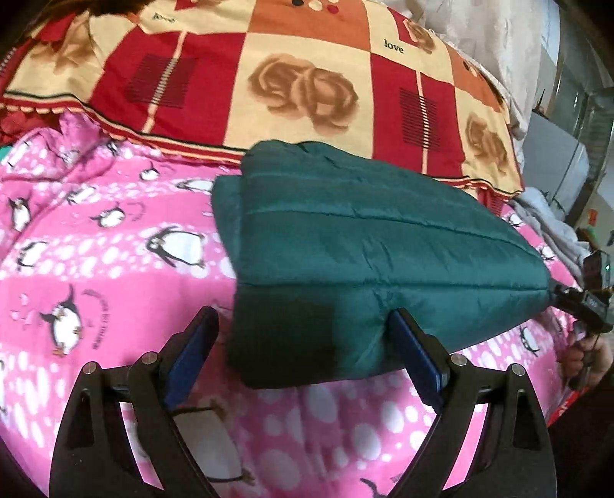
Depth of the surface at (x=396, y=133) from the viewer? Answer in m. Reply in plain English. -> The surface at (x=396, y=133) has a depth from the camera of 0.415 metres.
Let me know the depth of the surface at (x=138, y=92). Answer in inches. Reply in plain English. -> The surface at (x=138, y=92) is at a depth of 10.0 inches.
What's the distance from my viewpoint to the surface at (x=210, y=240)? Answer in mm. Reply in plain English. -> Seen from the camera, the surface at (x=210, y=240) lies at a depth of 193 millimetres.
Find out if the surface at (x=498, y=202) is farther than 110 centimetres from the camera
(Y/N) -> N.
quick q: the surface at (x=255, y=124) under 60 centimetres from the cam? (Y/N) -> Y.
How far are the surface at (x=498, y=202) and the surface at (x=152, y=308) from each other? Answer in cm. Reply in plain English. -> The 3D distance between the surface at (x=498, y=202) and the surface at (x=152, y=308) comes to 74.1 centimetres.
